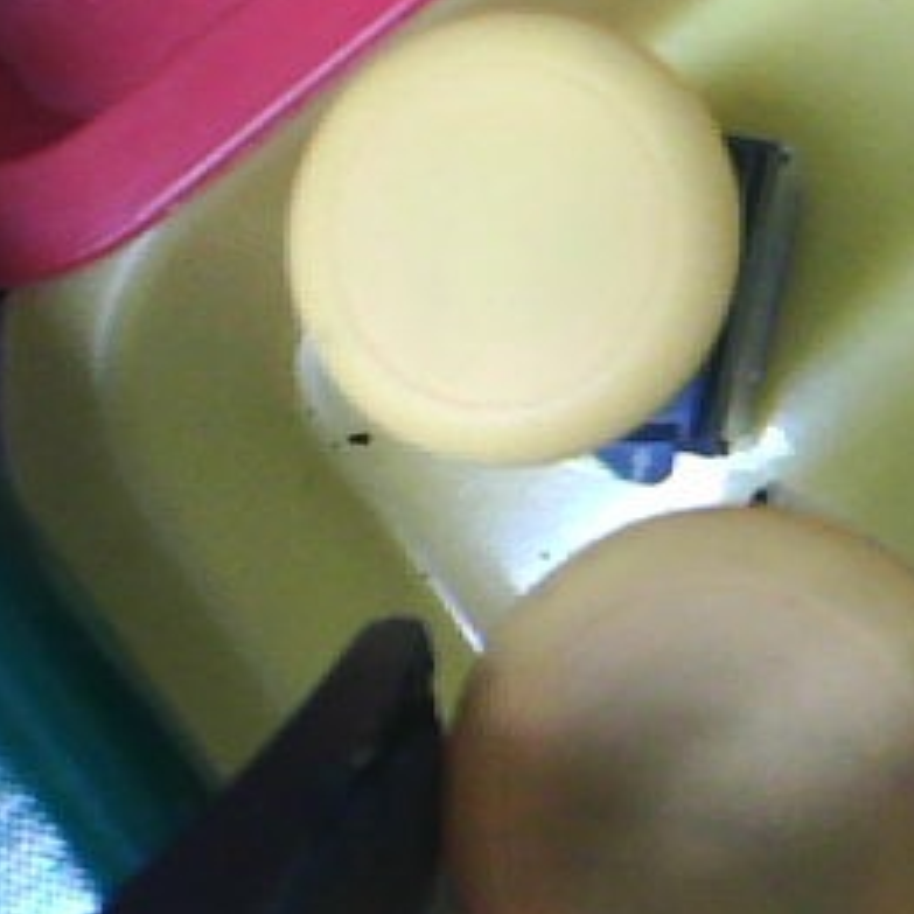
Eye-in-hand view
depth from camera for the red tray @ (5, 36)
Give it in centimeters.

23.1 centimeters.

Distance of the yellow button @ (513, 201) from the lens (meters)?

0.142 meters.

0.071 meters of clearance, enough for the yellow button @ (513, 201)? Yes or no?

Yes.

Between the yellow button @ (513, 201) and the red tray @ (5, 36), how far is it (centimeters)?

12.1 centimeters.

